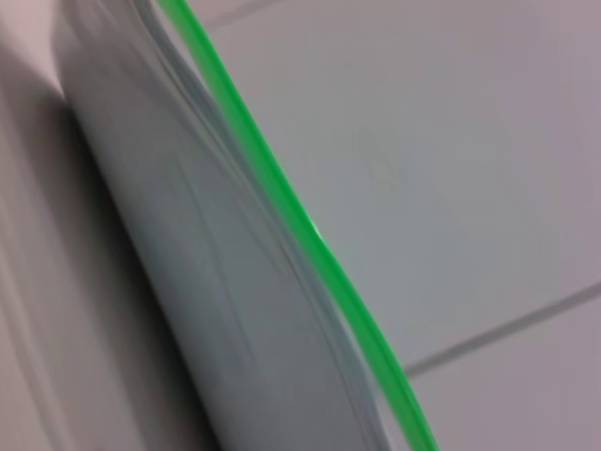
Which one's further back, the surface at (590, 232) or the surface at (257, 64)?
The surface at (257, 64)
What depth would a depth sensor at the camera report for the surface at (527, 228)? [cm]
48.7 cm
Estimate the camera's range to the surface at (473, 270). [cm]
48.4 cm
I need to know which is nearer the camera, the surface at (266, 45) or the surface at (495, 365).
The surface at (495, 365)
How far is the surface at (424, 122) from me, looking through this camera? [cm]
52.7 cm
